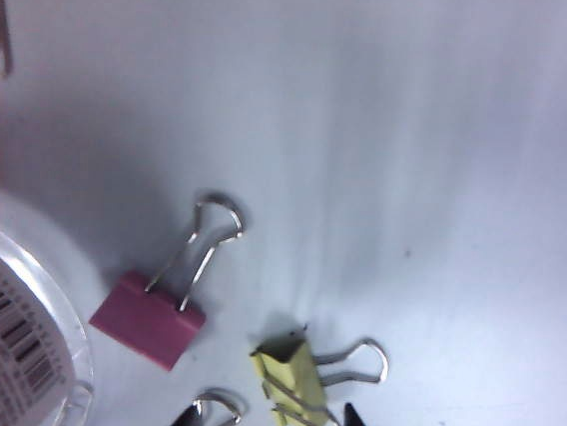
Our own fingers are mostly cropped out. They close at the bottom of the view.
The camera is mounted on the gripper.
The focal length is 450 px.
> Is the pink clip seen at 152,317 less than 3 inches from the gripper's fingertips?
Yes
